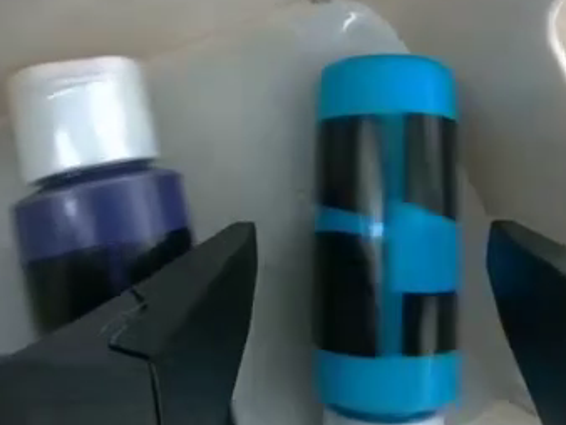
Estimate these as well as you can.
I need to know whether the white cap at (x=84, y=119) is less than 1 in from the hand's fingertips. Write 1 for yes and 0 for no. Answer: 0
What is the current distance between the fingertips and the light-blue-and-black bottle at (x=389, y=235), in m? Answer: 0.010 m
